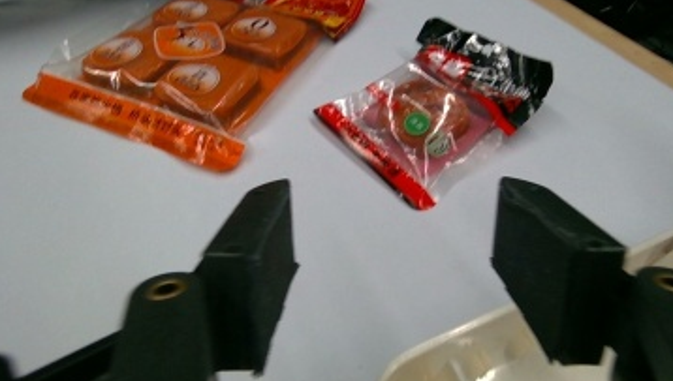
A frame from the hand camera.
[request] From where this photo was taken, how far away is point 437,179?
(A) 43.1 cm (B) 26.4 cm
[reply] (B) 26.4 cm
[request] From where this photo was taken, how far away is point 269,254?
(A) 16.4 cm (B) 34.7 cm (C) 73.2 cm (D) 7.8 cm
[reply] (D) 7.8 cm
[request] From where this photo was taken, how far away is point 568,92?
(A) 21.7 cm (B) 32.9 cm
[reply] (B) 32.9 cm
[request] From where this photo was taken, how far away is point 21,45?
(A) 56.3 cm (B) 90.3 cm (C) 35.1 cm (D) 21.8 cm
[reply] (C) 35.1 cm
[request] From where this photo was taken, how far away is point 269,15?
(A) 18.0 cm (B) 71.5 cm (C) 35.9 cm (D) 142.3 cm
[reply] (C) 35.9 cm
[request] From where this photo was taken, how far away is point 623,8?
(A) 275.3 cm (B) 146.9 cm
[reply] (B) 146.9 cm
